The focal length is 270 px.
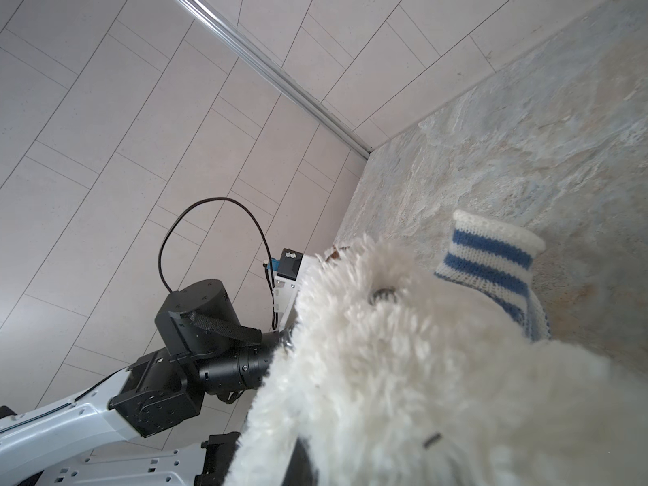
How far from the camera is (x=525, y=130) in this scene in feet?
1.26

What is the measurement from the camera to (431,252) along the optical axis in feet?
1.39

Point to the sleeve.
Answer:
(493,252)

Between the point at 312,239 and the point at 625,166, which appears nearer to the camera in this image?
the point at 625,166

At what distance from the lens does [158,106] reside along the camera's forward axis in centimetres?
68.4

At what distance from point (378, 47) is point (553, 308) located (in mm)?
577

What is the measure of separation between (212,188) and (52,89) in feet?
1.16

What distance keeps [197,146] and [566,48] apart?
0.73 m

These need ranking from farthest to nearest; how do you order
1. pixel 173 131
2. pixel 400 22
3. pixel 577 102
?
pixel 173 131
pixel 400 22
pixel 577 102

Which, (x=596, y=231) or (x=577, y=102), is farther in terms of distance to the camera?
(x=577, y=102)

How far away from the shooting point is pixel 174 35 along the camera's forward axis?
0.71 meters

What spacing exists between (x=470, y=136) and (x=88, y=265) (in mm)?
813

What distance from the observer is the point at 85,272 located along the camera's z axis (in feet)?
1.98

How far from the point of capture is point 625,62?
315 millimetres

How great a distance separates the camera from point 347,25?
59.8 centimetres

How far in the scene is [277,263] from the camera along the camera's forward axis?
31.9 cm

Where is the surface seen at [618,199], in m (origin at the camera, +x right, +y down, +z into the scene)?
(0.272, -0.037, 0.254)

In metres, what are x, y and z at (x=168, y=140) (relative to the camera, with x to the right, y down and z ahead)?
(-0.382, -0.232, 0.688)
